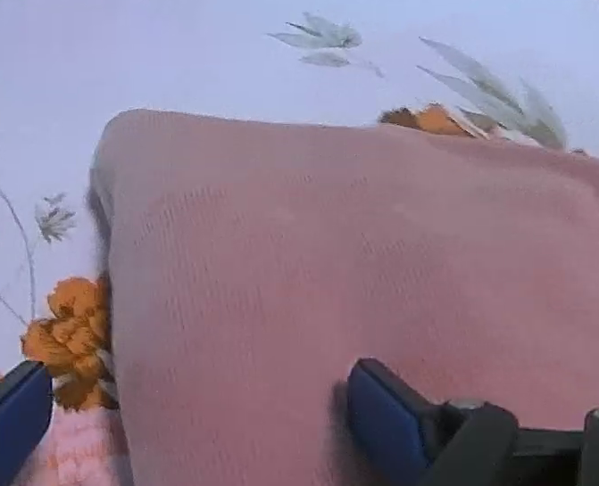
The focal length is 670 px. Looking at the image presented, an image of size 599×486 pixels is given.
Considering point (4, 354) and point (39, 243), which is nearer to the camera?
point (4, 354)

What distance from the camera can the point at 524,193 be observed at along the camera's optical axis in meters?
0.269

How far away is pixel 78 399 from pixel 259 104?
0.198m

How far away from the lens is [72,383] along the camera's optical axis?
0.668 ft

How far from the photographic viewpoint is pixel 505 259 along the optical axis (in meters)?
0.233

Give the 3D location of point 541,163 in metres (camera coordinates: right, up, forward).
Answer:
(0.112, 0.035, 0.289)

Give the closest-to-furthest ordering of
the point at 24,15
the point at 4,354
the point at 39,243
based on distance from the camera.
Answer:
the point at 4,354 → the point at 39,243 → the point at 24,15

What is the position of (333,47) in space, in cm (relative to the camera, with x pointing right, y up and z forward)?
(2.3, 12.1, 40.0)

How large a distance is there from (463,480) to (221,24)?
14.65 inches

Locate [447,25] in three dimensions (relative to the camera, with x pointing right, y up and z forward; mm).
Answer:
(112, 158, 462)

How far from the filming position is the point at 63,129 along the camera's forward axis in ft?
0.997

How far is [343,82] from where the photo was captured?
0.377 meters

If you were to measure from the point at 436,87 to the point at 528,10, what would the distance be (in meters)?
0.214

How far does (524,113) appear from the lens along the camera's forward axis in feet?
1.296

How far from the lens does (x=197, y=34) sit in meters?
0.394

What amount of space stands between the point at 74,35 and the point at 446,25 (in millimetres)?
263

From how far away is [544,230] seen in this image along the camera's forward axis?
0.255 m

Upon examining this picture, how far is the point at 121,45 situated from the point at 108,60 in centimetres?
2.1

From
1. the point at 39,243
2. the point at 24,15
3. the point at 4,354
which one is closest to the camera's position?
the point at 4,354

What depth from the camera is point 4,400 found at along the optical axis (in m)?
0.118

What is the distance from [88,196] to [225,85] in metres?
0.117

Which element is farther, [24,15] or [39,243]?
[24,15]
